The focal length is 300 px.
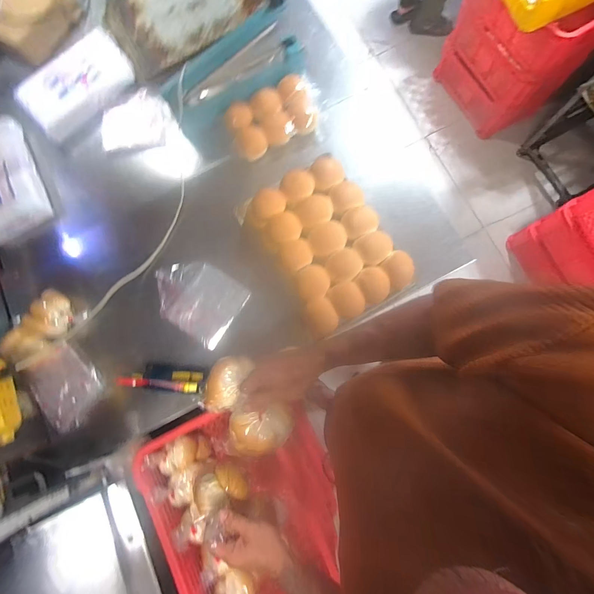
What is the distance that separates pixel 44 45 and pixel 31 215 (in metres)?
0.615

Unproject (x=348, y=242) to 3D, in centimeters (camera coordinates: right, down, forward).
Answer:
(13.3, -13.8, 76.4)

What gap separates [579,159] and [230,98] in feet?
5.772

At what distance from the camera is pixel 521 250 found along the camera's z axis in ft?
4.599

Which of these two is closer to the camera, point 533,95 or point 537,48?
point 537,48

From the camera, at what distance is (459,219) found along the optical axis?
1572mm

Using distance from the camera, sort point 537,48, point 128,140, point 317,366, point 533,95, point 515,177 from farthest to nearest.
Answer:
point 515,177
point 533,95
point 537,48
point 128,140
point 317,366

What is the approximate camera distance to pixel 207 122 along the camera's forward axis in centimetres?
87.5

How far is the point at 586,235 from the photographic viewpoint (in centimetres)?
112.3

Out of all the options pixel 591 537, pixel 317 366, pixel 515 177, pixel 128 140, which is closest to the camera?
pixel 591 537

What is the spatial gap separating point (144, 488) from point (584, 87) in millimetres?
1969

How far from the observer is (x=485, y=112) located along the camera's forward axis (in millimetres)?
1504

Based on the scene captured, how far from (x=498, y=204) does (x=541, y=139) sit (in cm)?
38.9

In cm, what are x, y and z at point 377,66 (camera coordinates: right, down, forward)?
(46.3, -133.0, 172.2)

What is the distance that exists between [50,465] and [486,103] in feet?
7.261

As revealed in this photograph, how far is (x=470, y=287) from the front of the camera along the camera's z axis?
0.309 meters

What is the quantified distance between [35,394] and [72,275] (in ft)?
1.086

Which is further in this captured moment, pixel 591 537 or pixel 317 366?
pixel 317 366

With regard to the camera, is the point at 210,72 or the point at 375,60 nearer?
the point at 210,72

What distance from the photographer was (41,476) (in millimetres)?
743

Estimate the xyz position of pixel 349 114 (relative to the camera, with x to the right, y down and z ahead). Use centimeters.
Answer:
(28.3, -98.2, 160.3)

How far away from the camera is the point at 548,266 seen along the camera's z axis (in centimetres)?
130.7

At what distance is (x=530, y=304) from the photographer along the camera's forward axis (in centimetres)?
23.9
